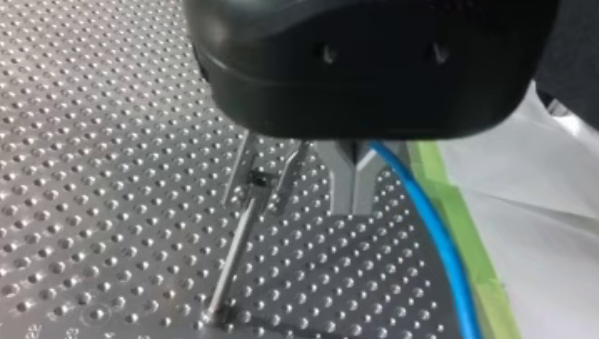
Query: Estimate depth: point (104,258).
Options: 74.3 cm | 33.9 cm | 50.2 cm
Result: 33.9 cm
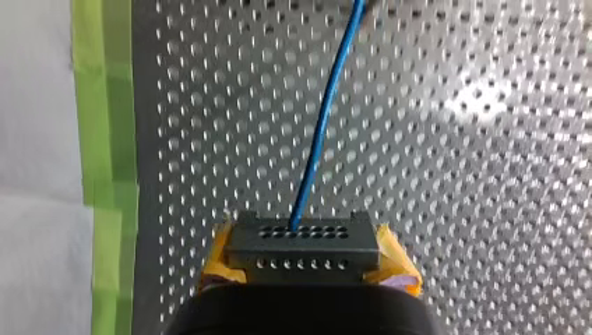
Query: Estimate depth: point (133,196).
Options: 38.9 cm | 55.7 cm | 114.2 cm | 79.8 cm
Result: 38.9 cm
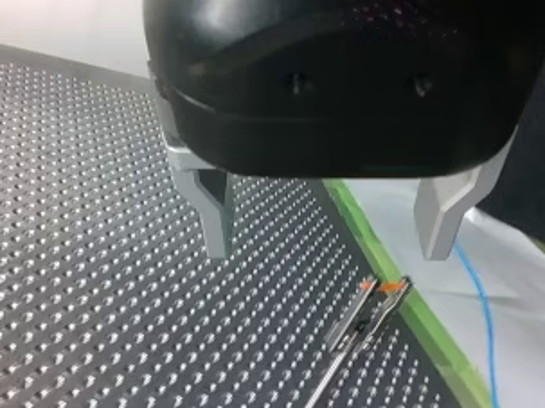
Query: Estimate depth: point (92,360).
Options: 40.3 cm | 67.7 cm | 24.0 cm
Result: 40.3 cm
